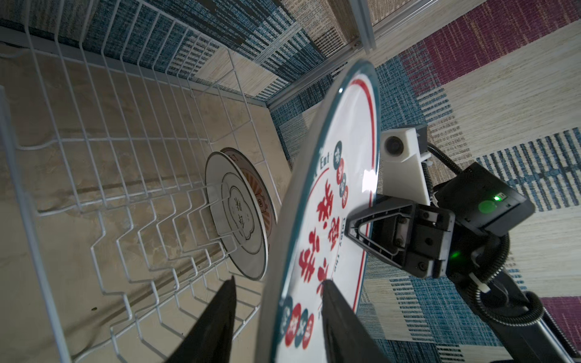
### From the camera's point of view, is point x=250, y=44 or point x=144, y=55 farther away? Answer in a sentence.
I'd go with point x=250, y=44.

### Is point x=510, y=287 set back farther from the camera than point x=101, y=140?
no

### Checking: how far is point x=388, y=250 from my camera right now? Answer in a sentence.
Point x=388, y=250 sits about 21.1 centimetres away.

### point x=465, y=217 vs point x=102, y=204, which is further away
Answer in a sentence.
Point x=102, y=204 is more distant.

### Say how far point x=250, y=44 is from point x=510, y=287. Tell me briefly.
Close to 59.1 centimetres.

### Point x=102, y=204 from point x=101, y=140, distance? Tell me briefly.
Roughly 9.1 centimetres.

